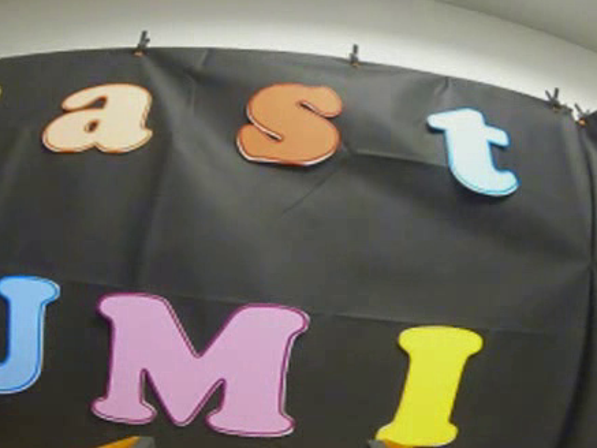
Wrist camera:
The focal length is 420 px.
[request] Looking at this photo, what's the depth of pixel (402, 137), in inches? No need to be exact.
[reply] 33
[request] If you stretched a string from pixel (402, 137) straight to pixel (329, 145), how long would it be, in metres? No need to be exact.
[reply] 0.16
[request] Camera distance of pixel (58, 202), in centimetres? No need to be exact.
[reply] 72
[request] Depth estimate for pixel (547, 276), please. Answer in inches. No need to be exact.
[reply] 30
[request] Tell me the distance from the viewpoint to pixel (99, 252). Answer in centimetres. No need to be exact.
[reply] 72
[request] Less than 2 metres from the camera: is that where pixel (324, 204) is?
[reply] yep
